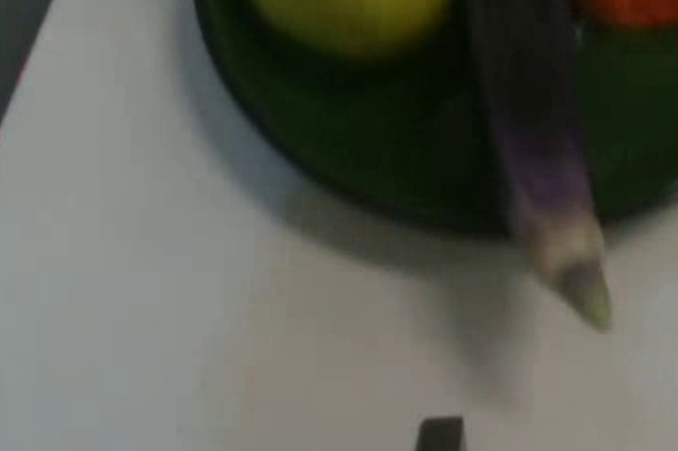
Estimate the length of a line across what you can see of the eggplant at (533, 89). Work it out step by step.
Physical size ≈ 2.9 cm
Opposite edges: (483, 96), (574, 85)
Apparent size = sqrt((574 - 483)^2 + (96 - 85)^2) = 92 px
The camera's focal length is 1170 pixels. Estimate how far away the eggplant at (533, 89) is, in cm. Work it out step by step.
Distance = focal length * physical size / apparent size = 1170 * 2.9 / 92 = 36.9 cm
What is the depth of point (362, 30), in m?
0.40
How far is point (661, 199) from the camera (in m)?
0.38
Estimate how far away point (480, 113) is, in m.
0.38
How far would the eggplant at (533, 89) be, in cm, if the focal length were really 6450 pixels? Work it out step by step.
Distance = focal length * physical size / apparent size = 6450 * 2.9 / 92 = 203.3 cm
